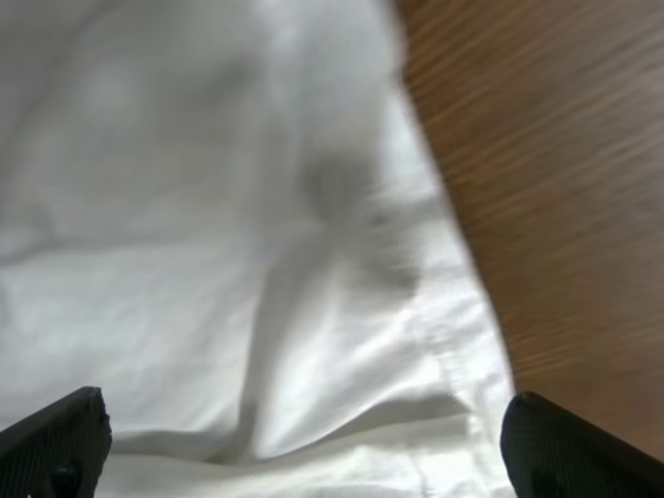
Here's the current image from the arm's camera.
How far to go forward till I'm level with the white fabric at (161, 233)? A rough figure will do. The white fabric at (161, 233): 0.05 metres.
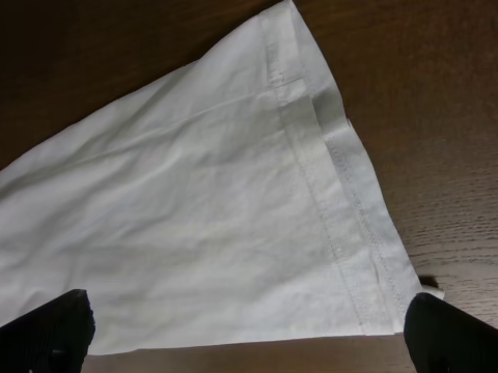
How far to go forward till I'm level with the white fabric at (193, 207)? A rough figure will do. The white fabric at (193, 207): 0.15 metres.
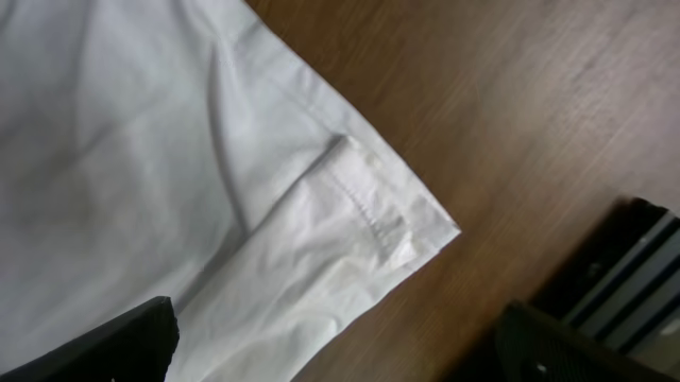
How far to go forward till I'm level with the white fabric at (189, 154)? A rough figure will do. The white fabric at (189, 154): 0.13 metres.
